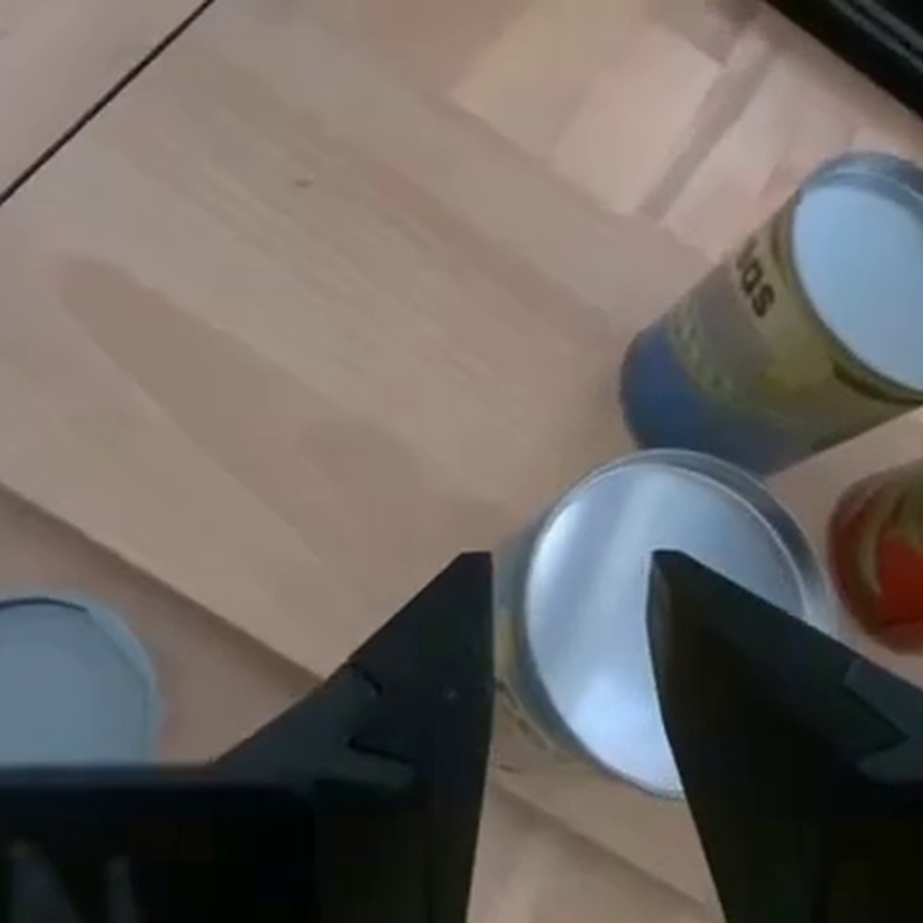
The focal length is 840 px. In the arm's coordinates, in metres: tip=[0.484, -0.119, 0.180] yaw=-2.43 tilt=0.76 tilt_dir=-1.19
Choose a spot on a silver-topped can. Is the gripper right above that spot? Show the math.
Silver-topped can: pixel (598, 601)
Where the gripper would land: (386, 690)
Offset right in the picture: about 0.023 m
Offset up in the picture: about 0.009 m
Picture right, in the arm's axes = (cos(yaw), sin(yaw)) = (cos(-2.43), sin(-2.43)) = (-0.757, -0.653)
Picture up, in the arm's axes = (-sin(yaw), cos(yaw)) = (0.653, -0.757)
Move = offset right * picture right + offset up * picture up = 0.023 * (-0.757, -0.653) + 0.009 * (0.653, -0.757) = (-0.012, -0.022) m
Target = tip + move = (0.484, -0.119) + (-0.012, -0.022) = (0.472, -0.141) m
Length of the move = sqrt((-0.012)^2 + (-0.022)^2) = 0.025 m
Lined up (within 0.02 m)? 0.025 >= 0.02, so no
